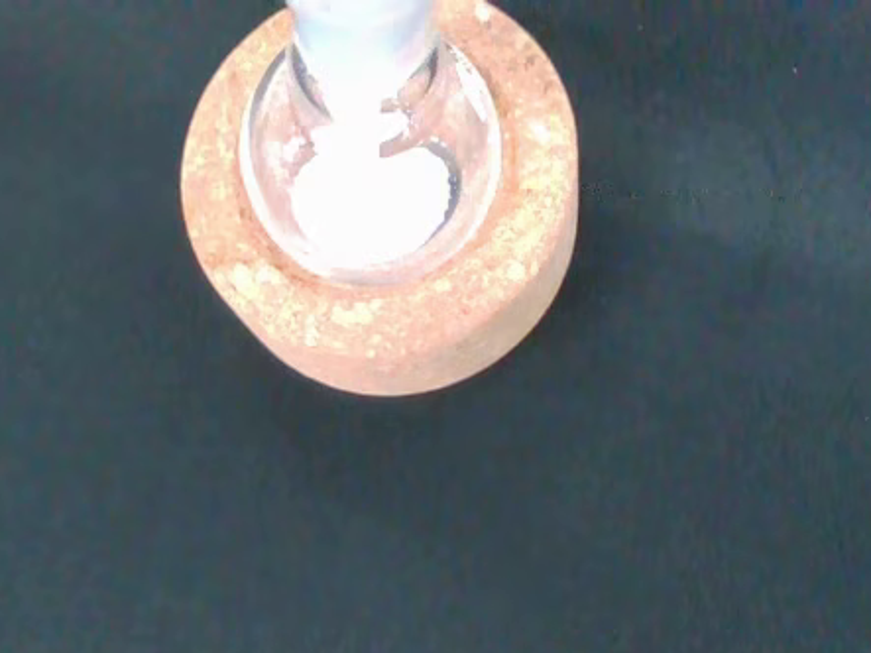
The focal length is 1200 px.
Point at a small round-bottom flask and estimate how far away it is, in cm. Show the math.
Position in the image: (368, 136)
Edges: (238, 142), (500, 142)
Size in pixels = 500 - 238 = 262 px
Physical size ~ 5.0 cm
Depth = focal length * physical size / size in pixels = 1200 * 5.0 / 262 = 22.9 cm
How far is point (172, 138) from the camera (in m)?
0.276
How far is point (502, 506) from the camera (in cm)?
24.9
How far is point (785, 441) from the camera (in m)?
0.242
